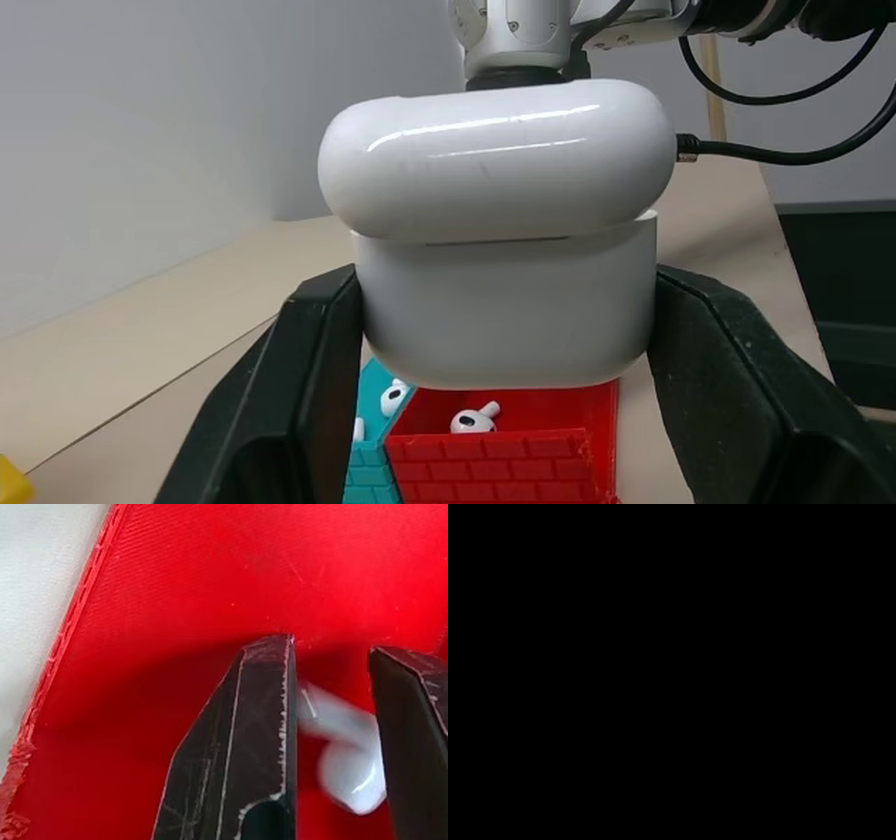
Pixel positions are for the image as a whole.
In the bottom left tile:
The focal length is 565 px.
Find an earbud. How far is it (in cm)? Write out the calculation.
Pixel: (344, 766)
Edges: (329, 693), (367, 813)
Size in the image = sqrt((367 - 329)**2 + (813 - 693)**2) = 126 px
Physical size ~ 2.3 cm
Depth = focal length * physical size / size in the image = 565 * 2.3 / 126 = 10.3 cm
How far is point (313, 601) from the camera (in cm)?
10.6
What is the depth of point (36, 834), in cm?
9.0
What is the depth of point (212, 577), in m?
0.099
